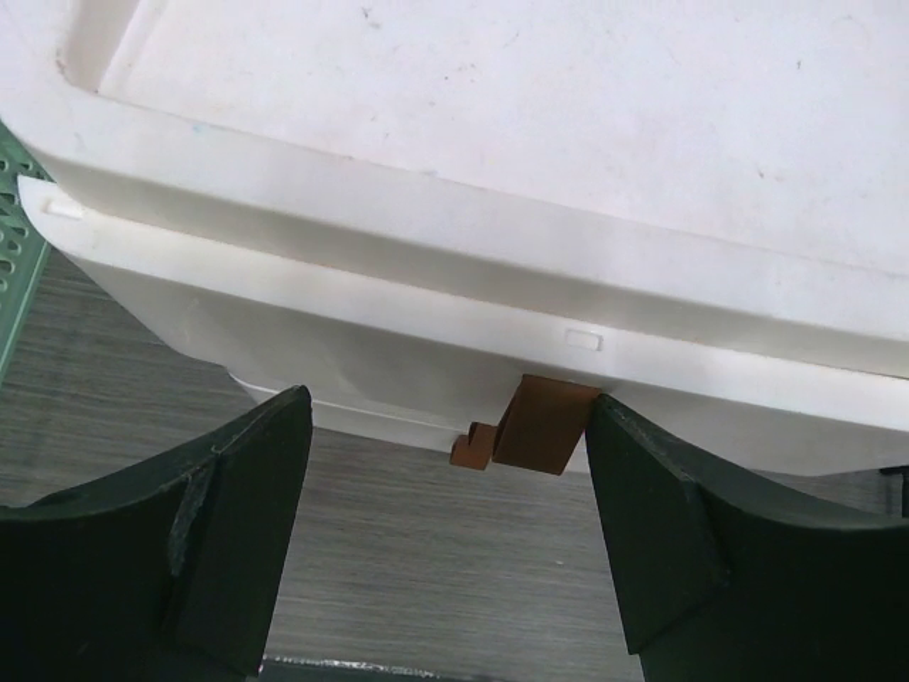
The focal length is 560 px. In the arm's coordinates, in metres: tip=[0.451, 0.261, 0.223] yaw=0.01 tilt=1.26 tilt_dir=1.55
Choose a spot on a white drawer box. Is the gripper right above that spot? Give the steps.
White drawer box: pixel (497, 171)
Spot straight below the gripper: (419, 496)
Offset right in the picture ≈ 0.014 m
Offset up in the picture ≈ 0.071 m
Picture right, in the arm's axes = (cos(yaw), sin(yaw)) = (cos(0.01), sin(0.01)) = (1.000, 0.010)
Picture up, in the arm's axes = (-sin(yaw), cos(yaw)) = (-0.010, 1.000)
Move = offset right * picture right + offset up * picture up = 0.014 * (1.000, 0.010) + 0.071 * (-0.010, 1.000) = (0.013, 0.071) m
New position = tip + move = (0.451, 0.261) + (0.013, 0.071) = (0.464, 0.332) m
Length of the move = sqrt(0.013^2 + 0.071^2) = 0.072 m
Lined up (within 0.02 m)? 0.072 >= 0.02, so no
